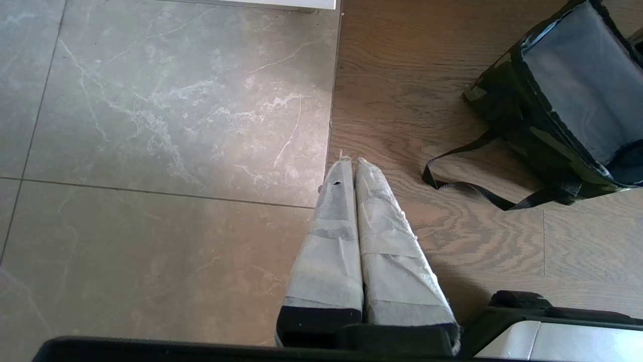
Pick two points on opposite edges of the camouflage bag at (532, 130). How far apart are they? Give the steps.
True size ≈ 30.3 cm
Edge pixels: (532, 28), (532, 206)
Size in pixels = 206 − 28 = 178 px
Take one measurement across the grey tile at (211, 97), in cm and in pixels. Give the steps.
True size ≈ 59.5 cm
Edge pixels: (48, 82), (330, 109)
Size in pixels = √((330 − 48)² + (109 − 82)²) = 283 px
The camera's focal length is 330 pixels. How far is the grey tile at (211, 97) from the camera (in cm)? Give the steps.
Depth = focal length × true size / size in pixels = 330 × 59.5 / 283 = 69.4 cm
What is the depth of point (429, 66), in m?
0.686
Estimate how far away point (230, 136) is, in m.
0.656
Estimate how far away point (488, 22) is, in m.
0.704
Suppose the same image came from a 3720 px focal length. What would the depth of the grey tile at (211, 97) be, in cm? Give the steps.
Depth = focal length × true size / size in pixels = 3720 × 59.5 / 283 = 782.1 cm
